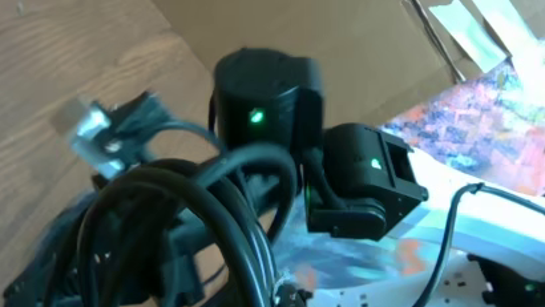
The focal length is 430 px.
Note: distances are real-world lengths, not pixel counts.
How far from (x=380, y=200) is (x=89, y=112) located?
204 mm

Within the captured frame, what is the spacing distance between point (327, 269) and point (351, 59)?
61.4cm

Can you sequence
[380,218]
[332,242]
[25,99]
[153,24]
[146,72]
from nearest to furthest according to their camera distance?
[380,218], [25,99], [146,72], [153,24], [332,242]

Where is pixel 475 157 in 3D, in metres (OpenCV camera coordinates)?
(0.476, 0.009, 1.014)

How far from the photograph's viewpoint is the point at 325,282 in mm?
1261

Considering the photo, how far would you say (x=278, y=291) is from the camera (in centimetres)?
8.5

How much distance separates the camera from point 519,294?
41.5 cm

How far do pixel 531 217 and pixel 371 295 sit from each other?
0.187 m

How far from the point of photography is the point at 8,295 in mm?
254

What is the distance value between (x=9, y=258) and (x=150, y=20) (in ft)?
1.915

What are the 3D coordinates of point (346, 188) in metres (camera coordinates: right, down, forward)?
(0.052, 0.024, 0.306)

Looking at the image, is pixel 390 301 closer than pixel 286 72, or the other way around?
pixel 286 72

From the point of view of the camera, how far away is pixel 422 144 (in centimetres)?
102.2

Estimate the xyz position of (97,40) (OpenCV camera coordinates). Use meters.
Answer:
(-0.288, -0.187, 0.708)

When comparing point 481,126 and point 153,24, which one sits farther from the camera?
point 481,126

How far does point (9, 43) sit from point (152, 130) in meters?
0.423

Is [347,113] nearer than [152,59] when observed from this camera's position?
No

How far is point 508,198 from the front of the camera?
1.254 feet

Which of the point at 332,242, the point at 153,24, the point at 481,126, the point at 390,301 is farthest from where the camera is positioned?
the point at 332,242

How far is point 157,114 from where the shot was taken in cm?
26.0

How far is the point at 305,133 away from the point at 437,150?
817 mm

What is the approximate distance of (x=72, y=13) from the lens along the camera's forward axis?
2.248ft

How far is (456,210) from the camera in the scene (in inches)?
13.66
